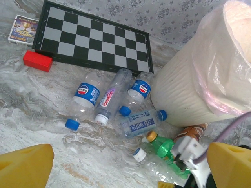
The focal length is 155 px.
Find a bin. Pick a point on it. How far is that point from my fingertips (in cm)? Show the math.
Where the fingertips would meet: at (129, 151), depth ≈ 9.3 cm
Bin: at (184, 86), depth ≈ 37.4 cm
Ahead = object depth - fingertip depth = 37.4 - 9.3 = 28.1 cm
Right of the fingertips ≈ 13.9 cm
Down from the fingertips ≈ -5.4 cm
Total distance = sqrt(ahead^2 + right^2 + down^2) = sqrt(28.1^2 + 13.9^2 + (-5.4)^2) = 31.8 cm
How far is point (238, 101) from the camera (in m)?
0.292
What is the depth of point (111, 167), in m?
0.388
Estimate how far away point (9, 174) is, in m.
0.061
